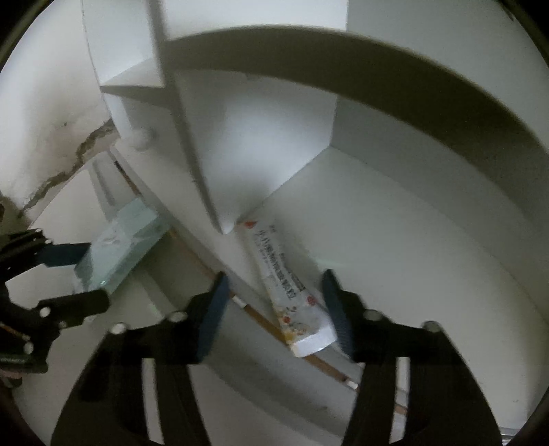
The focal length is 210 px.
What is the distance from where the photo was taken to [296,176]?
0.170m

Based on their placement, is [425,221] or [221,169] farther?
[425,221]

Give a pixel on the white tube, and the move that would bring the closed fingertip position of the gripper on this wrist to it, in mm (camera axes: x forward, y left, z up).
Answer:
(285, 285), offset (-12, -4, 2)

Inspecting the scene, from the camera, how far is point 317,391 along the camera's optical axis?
86 mm

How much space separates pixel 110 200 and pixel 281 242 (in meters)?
0.176

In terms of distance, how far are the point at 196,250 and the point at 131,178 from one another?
4.79 inches

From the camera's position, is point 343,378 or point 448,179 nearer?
point 343,378

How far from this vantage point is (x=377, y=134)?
145 mm

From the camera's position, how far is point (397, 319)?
4.12 inches

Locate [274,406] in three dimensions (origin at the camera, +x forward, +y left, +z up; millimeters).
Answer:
(82, 1, -97)

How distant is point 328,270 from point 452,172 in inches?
4.92

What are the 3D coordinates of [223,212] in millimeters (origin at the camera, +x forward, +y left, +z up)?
(126, 32, 8)

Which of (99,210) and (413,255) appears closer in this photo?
(413,255)

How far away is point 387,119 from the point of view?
0.130 metres

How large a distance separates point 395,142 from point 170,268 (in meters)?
0.191

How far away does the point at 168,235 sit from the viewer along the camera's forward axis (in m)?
0.141

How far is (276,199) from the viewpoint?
0.515 feet

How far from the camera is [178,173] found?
171 mm
